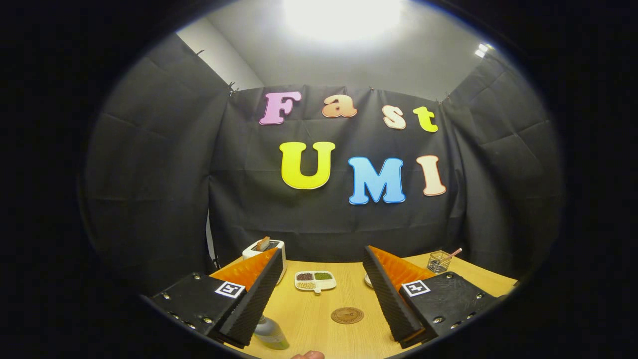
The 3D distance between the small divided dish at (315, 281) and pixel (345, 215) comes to 429 mm.
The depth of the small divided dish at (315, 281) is 529 mm.
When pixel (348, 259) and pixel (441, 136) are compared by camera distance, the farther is pixel (441, 136).
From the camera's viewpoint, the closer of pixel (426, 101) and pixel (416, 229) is pixel (416, 229).
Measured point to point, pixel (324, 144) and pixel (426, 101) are 1056 mm apart.
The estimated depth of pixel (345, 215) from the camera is 847 mm.
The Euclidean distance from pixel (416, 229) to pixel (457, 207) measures 373 mm.
